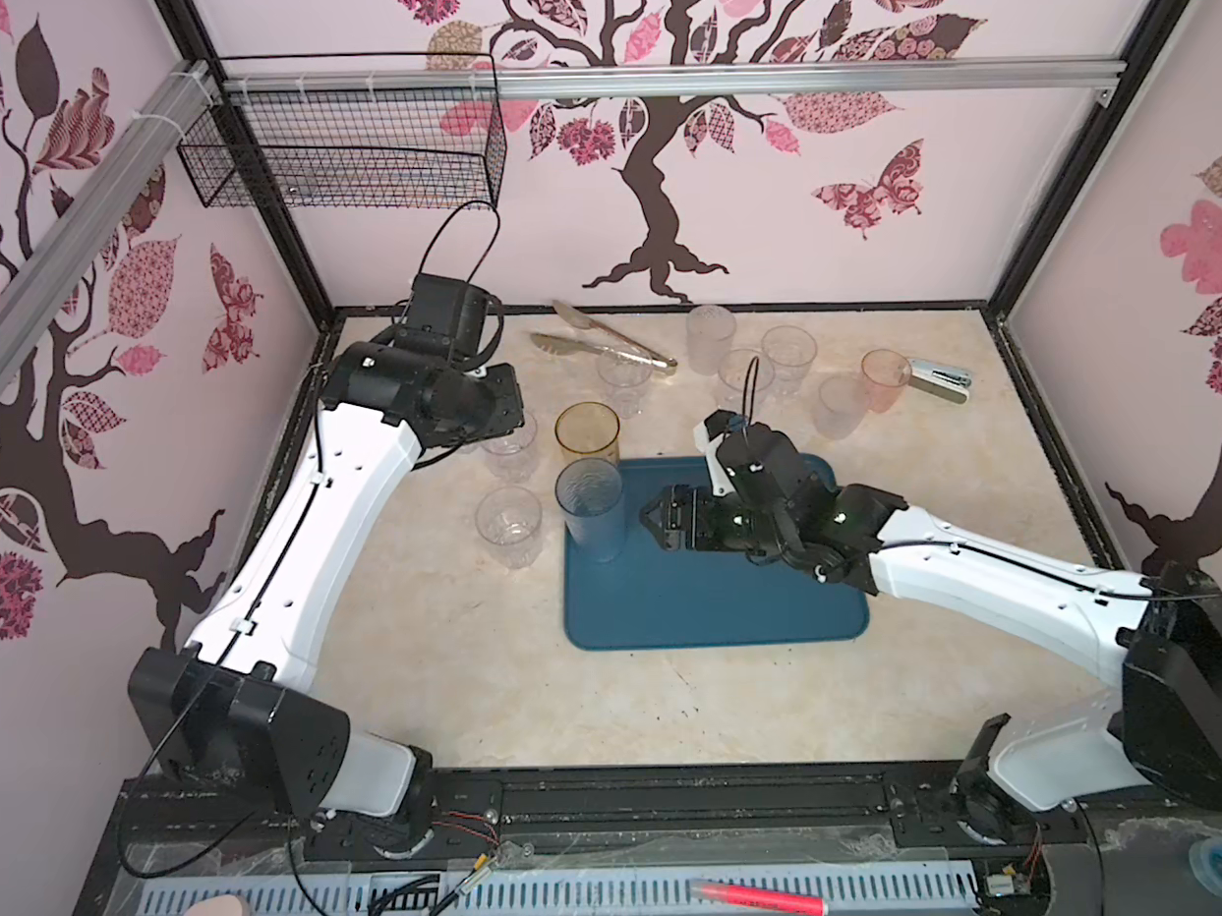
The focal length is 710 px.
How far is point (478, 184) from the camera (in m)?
0.856
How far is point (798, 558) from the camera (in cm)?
62.2
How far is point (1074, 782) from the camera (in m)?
0.568
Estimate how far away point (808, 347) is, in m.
1.076
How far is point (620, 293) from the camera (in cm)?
124.7
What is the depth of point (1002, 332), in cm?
126.4
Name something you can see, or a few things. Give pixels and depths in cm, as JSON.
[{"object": "grey blue plastic cup", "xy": [589, 490], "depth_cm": 91.0}, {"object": "clear glass back tall", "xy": [711, 329], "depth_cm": 111.9}, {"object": "amber yellow tall glass", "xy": [584, 428], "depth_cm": 91.9}, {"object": "metal serving tongs", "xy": [560, 345], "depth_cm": 116.9}, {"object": "black wire mesh basket", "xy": [428, 148], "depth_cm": 81.1}, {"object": "clear glass", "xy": [626, 380], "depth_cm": 112.0}]
